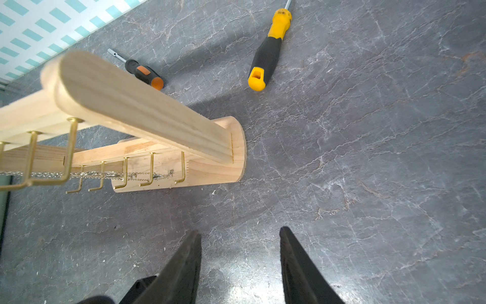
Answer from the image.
[request] Which way and how far, on each of its three axes, should the hand travel to reach the orange-handled screwdriver at pixel column 143, row 72?
A: left 0.171 m, up 0.063 m, forward 0.259 m B: left 0.171 m, down 0.063 m, forward 0.259 m C: right 0.171 m, down 0.063 m, forward 0.259 m D: right 0.171 m, up 0.063 m, forward 0.259 m
[reply] A
[request] What tool-frame translation puts the tip on the yellow-handled screwdriver at pixel column 268, row 52?
A: left 0.039 m, down 0.092 m, forward 0.200 m B: right 0.039 m, up 0.092 m, forward 0.200 m C: left 0.039 m, up 0.092 m, forward 0.200 m D: right 0.039 m, down 0.092 m, forward 0.200 m
[reply] B
